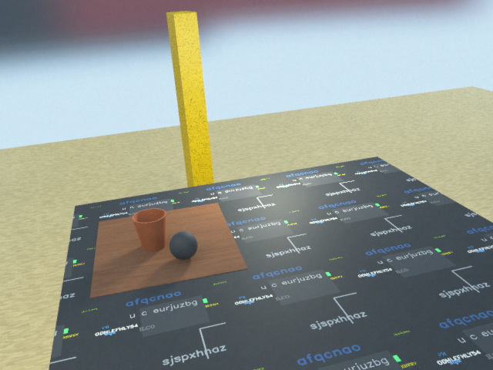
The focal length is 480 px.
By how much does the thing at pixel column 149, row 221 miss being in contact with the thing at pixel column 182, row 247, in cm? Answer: 4
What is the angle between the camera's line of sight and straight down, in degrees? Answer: 68
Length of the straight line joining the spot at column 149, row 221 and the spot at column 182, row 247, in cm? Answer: 16
